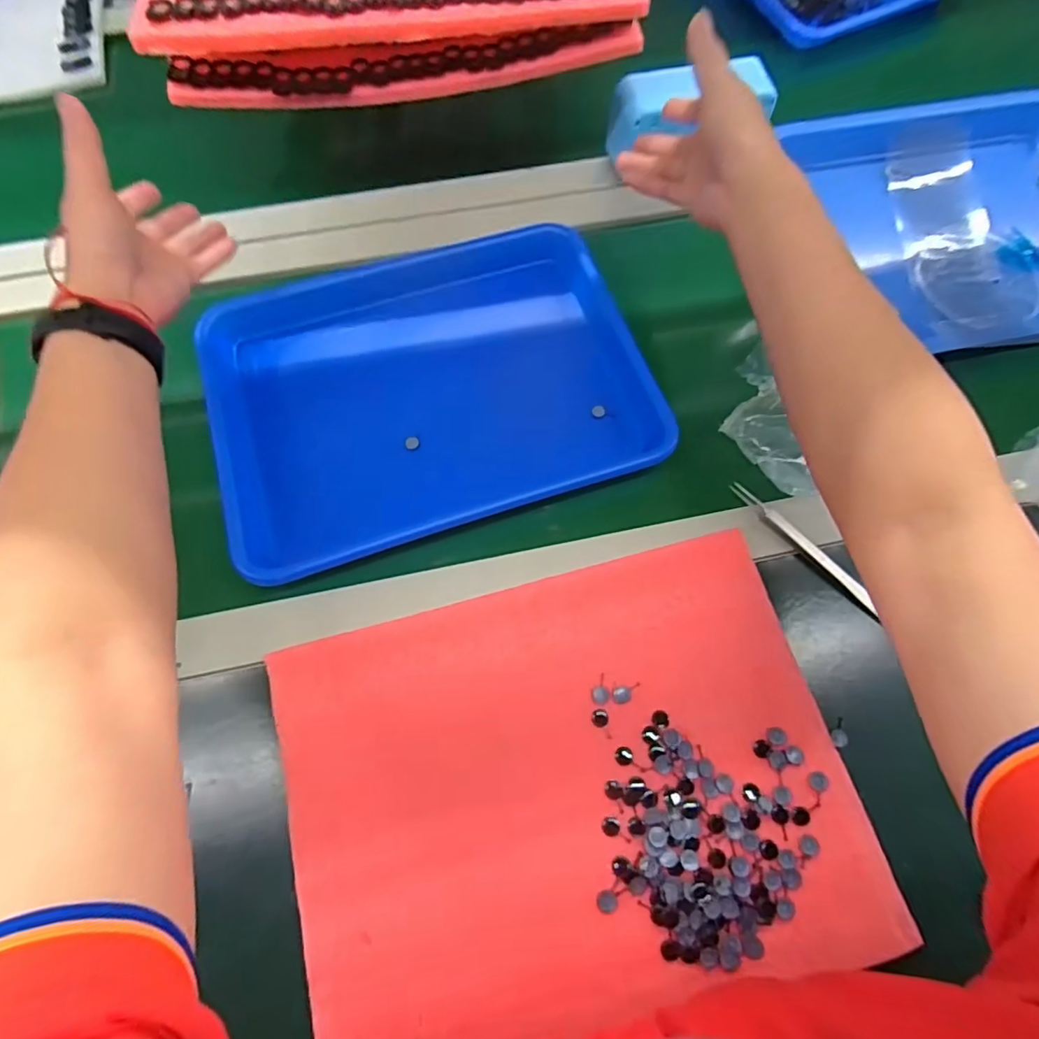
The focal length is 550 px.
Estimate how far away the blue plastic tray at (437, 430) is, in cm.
44.9
